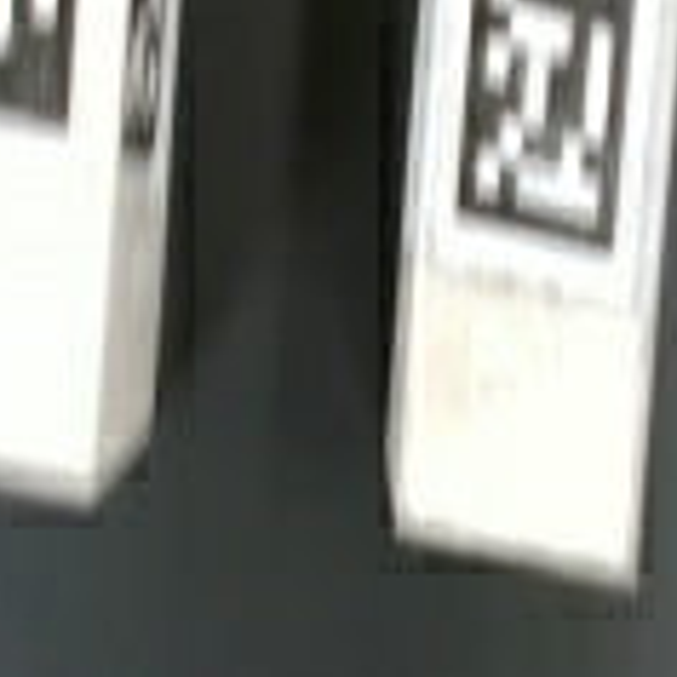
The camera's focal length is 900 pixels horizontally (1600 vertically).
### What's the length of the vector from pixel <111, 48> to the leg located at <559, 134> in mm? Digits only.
52

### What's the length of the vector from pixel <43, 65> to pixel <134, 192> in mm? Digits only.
15

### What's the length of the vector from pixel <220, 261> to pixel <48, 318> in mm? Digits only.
33

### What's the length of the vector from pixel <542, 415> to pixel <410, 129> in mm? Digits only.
40

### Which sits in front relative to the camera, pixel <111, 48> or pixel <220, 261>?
pixel <111, 48>

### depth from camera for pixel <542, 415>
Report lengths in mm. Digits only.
107

